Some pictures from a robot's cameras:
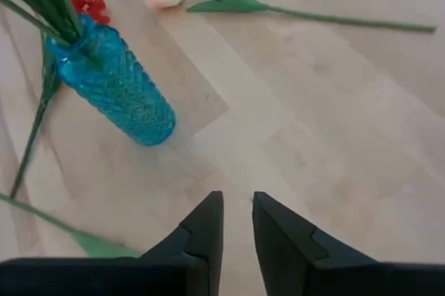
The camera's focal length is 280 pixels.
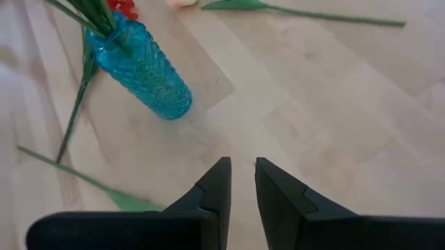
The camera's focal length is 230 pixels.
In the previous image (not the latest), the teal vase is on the left.
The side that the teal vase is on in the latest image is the left.
